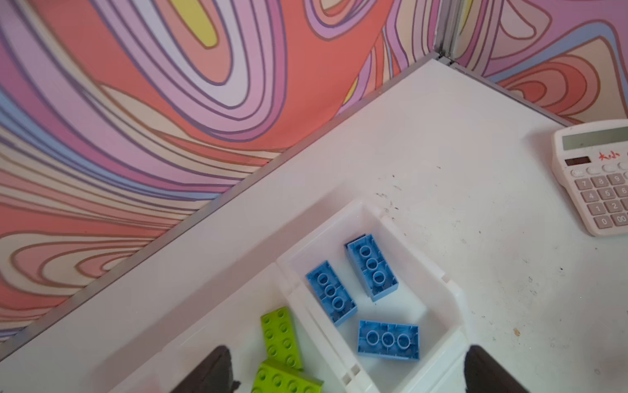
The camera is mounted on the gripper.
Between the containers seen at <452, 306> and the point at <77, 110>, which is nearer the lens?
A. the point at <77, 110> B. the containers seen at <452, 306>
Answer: B
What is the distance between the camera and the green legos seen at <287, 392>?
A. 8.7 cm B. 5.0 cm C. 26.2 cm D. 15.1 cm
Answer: C
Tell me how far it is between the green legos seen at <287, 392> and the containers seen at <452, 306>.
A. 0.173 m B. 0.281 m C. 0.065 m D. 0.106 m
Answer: A
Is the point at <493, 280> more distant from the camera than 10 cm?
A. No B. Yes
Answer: B
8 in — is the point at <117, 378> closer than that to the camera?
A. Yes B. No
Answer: B
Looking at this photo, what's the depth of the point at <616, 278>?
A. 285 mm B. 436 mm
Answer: A
